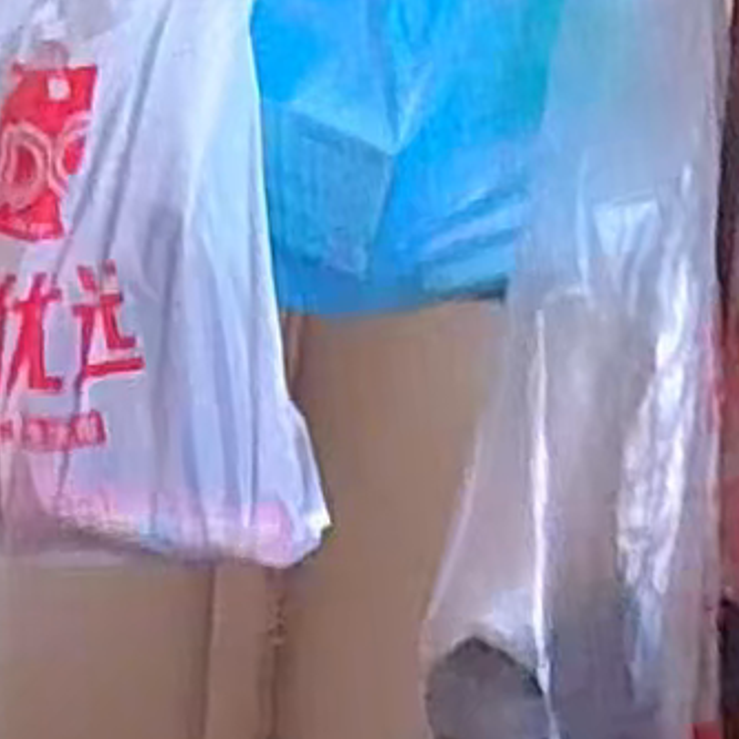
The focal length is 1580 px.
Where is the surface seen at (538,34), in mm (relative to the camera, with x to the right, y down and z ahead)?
(73, -146, 707)

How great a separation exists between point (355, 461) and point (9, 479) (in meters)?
0.810

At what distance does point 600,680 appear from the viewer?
65.4 centimetres

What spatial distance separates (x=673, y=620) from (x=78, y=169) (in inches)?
12.58

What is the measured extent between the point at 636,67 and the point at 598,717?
276mm

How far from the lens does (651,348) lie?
2.240 ft

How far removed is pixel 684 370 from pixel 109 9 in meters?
0.292

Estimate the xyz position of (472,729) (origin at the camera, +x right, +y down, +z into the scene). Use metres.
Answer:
(0.042, 0.146, 0.641)

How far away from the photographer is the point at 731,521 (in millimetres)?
800

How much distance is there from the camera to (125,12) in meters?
0.679

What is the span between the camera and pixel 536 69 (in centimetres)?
69.8

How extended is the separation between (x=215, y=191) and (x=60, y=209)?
0.228 feet

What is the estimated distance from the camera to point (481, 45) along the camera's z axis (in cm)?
70.2

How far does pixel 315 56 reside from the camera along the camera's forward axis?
689mm

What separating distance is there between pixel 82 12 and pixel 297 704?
976 millimetres

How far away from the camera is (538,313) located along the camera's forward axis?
2.165 feet

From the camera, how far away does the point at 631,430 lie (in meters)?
0.677

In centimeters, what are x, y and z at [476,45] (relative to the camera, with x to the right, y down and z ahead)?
(4.6, -14.1, 70.3)
